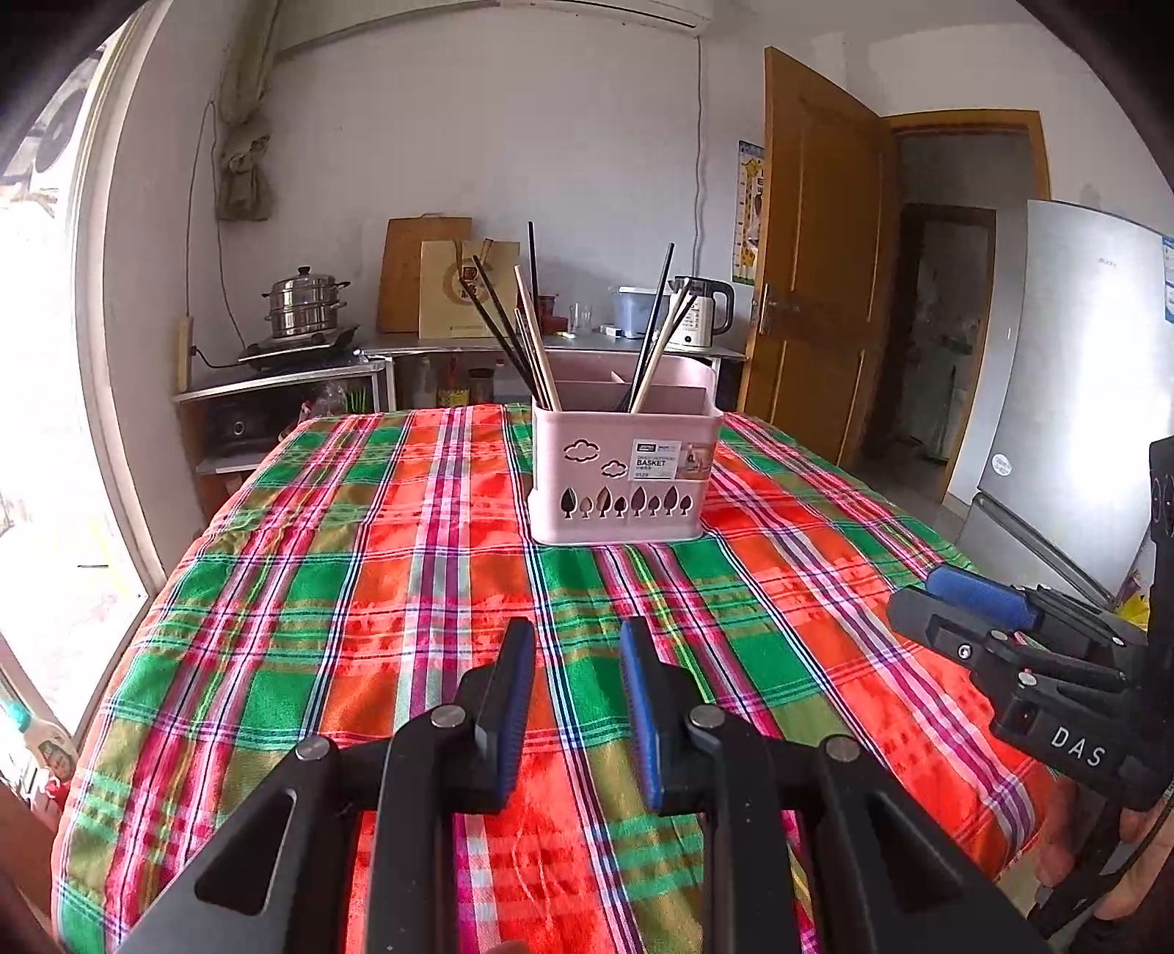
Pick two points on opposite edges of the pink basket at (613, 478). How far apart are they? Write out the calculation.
Real size ~ 14.0 cm
Edges: (534, 447), (713, 453)
Apparent size = sqrt((713 - 534)**2 + (453 - 447)**2) = 179 px
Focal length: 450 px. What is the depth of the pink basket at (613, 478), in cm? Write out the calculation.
Depth = focal length * real size / apparent size = 450 * 14.0 / 179 = 35.2 cm
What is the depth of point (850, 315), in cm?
143.1
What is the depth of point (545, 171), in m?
1.311
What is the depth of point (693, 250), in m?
1.574
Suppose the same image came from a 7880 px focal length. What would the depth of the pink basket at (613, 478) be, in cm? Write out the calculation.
Depth = focal length * real size / apparent size = 7880 * 14.0 / 179 = 616.3 cm
